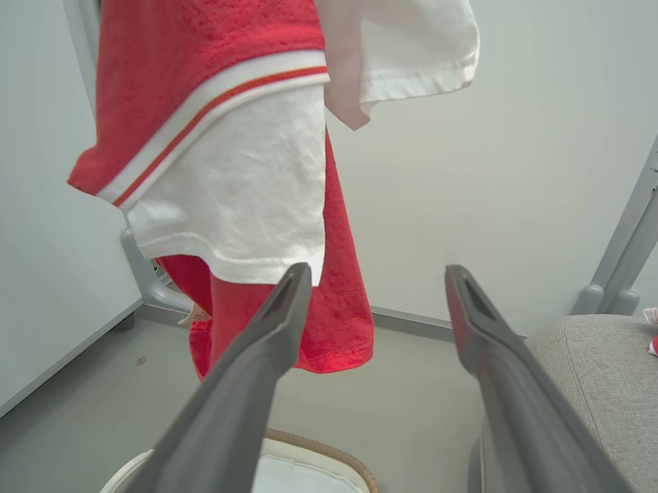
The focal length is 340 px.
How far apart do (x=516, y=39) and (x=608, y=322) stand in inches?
16.35

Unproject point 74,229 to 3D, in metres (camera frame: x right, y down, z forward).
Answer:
(-0.443, -0.031, 0.622)

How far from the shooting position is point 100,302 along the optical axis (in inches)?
27.48

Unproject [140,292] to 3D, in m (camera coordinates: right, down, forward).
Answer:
(-0.416, 0.103, 0.787)

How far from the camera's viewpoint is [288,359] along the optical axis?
9.1 cm

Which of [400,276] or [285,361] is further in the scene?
[400,276]

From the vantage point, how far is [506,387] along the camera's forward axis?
63 mm

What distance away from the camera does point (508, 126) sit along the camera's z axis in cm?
52.1

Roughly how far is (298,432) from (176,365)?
310 mm

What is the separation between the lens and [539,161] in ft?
1.734

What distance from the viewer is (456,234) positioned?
63.5 centimetres

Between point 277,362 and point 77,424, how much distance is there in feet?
2.451

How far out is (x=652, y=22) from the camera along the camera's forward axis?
15.72 inches

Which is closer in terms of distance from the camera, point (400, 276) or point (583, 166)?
point (583, 166)

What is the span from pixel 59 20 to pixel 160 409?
66.8 cm

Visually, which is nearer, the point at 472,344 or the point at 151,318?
the point at 472,344

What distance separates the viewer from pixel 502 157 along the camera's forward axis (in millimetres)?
546

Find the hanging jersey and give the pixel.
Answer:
(222, 137)
